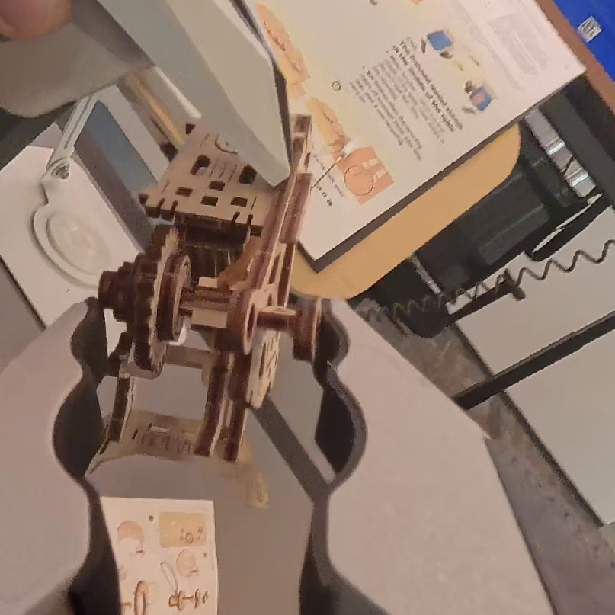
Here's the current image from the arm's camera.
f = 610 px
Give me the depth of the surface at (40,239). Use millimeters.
466 mm.
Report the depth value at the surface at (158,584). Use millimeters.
352 mm.
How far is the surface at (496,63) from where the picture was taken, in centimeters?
52.5 cm.
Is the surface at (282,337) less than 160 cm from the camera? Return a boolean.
True
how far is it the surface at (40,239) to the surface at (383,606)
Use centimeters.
46.7 cm.
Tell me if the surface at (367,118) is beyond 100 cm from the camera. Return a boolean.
False
